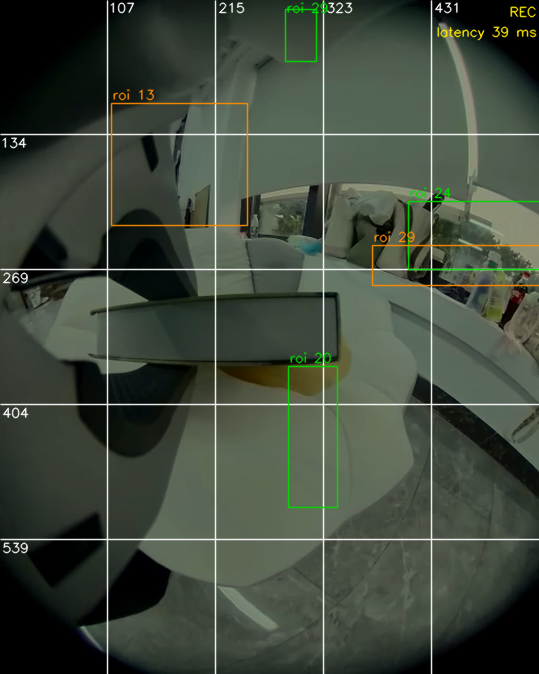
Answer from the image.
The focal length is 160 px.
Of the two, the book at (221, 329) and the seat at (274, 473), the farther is the seat.
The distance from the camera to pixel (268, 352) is 8.6 centimeters.
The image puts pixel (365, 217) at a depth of 44.8 centimeters.
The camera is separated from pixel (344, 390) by 24.4 centimeters.
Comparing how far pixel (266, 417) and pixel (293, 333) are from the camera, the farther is pixel (266, 417).
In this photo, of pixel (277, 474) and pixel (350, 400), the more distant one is pixel (350, 400).
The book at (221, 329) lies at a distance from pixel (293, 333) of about 4.0 centimeters.
